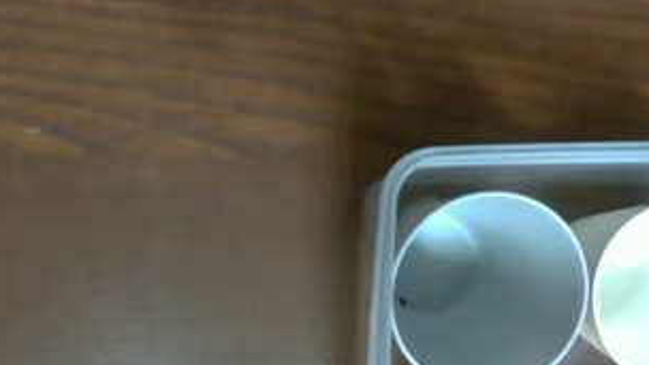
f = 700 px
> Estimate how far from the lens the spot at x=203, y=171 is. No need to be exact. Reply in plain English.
Depth: 0.33 m.
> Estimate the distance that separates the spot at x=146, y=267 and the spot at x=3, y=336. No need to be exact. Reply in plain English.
Straight line: 0.07 m.
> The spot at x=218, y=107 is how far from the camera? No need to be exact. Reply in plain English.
It's 0.33 m away.
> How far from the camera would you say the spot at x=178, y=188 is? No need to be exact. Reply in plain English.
Depth: 0.33 m.
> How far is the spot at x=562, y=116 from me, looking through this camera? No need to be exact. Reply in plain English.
I'd say 0.36 m.
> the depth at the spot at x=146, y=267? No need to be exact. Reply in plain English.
The camera is 0.33 m from the spot at x=146, y=267.
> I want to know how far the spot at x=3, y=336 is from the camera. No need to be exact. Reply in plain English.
Approximately 0.32 m.
